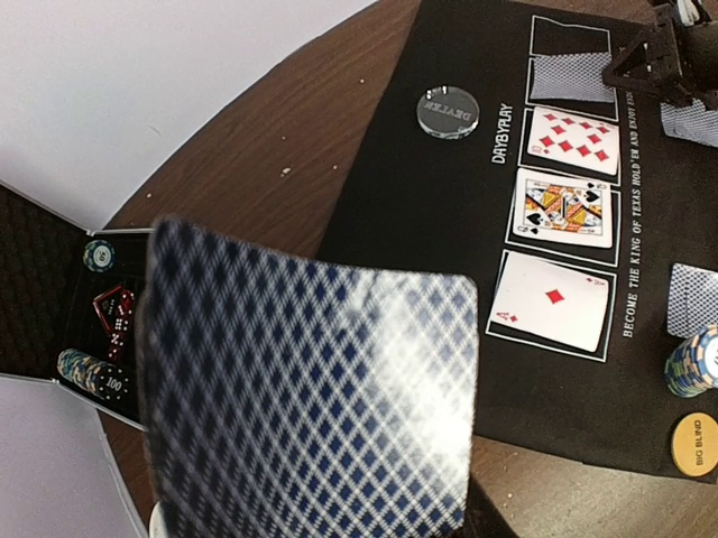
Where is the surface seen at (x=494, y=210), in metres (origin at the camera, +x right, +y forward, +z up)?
(0.103, 0.297, 0.058)

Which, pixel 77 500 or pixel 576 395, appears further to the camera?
pixel 77 500

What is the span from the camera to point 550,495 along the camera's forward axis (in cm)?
22.1

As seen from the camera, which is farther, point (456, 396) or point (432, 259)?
point (432, 259)

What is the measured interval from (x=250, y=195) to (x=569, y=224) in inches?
12.14

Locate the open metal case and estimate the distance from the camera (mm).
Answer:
(95, 325), 378 mm

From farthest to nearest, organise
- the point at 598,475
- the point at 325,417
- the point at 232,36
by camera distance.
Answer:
the point at 232,36 → the point at 598,475 → the point at 325,417

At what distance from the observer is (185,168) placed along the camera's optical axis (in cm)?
42.5

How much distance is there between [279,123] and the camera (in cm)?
40.1

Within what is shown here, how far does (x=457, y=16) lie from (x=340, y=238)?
1.015 feet

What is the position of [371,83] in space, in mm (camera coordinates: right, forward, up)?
(2, 383, 219)

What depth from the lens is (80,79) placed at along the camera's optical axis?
0.990ft

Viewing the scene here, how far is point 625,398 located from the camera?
0.223 m

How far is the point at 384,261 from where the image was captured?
1.000 ft

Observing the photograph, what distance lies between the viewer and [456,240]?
0.297 m

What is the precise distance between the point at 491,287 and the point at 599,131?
0.189 meters

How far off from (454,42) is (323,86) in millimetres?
161

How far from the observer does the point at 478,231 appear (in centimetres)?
29.5
